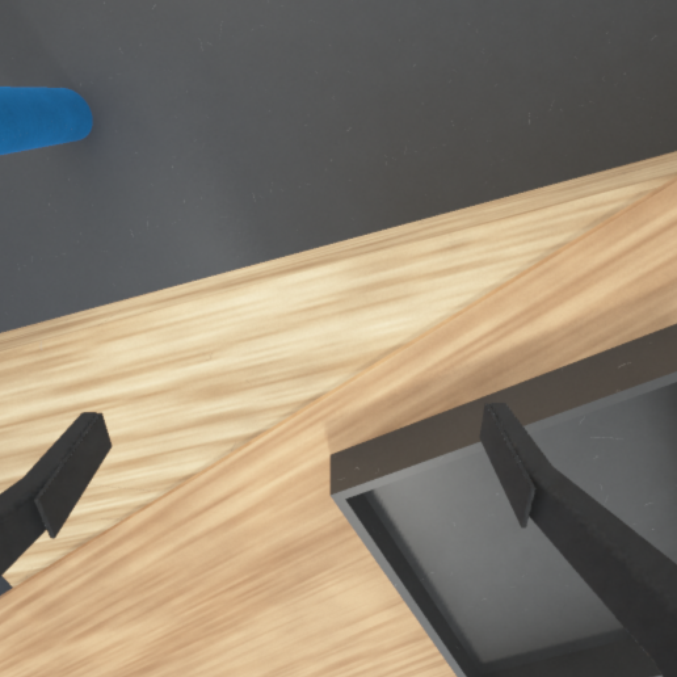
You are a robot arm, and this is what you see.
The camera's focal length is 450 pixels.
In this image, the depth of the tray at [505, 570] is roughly 219mm.
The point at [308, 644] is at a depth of 254mm.
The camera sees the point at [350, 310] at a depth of 159mm.
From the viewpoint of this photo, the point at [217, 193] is 910mm away.
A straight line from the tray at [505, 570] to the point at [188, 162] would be 887mm long.
